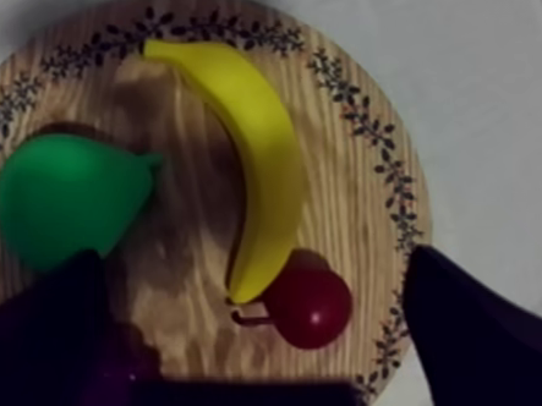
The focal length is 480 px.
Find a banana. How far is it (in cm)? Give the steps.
Pixel: (233, 87)
Endpoints: (201, 43), (282, 269)
Size in pixels = √((282 − 201)² + (269 − 43)²) = 240 px
Physical size ≈ 12.6 cm
Distance from the camera = focal length × physical size ÷ size in pixels = 480 × 12.6 ÷ 240 = 25.2 cm
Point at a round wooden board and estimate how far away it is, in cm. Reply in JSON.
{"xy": [76, 83], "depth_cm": 23.3}
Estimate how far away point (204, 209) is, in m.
0.264
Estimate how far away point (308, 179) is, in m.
0.282
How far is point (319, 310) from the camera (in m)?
0.243
